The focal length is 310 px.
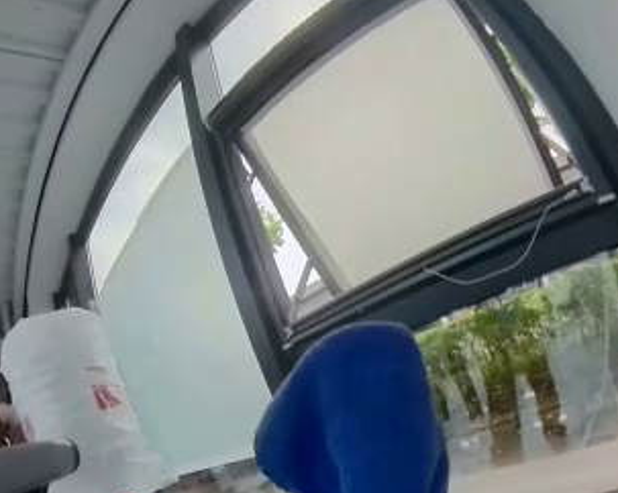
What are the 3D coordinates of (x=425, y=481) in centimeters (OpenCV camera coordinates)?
(3.1, 6.6, 6.5)

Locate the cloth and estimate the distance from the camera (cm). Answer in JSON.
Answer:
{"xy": [359, 463], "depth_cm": 7.5}

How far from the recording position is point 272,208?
1.166 m

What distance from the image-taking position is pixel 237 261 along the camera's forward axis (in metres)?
0.919

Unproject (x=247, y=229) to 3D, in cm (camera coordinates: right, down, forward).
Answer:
(-18.0, -5.3, 96.6)

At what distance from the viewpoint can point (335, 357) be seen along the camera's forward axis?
9.9 centimetres

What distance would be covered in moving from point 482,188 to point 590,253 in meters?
0.401

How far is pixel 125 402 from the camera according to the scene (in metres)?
0.654

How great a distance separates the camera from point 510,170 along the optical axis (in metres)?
0.750

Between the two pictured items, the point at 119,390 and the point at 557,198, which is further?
the point at 119,390

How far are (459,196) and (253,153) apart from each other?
0.716 m

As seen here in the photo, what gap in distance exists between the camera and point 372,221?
97.6 centimetres

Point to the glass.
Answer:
[553, 369]

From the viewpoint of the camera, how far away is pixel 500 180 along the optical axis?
0.764m

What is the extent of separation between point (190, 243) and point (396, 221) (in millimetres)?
821

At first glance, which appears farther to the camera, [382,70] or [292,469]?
[382,70]

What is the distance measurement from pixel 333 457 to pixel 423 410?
0.034 meters

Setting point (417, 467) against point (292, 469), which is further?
point (292, 469)

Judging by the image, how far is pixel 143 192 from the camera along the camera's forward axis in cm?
161.6
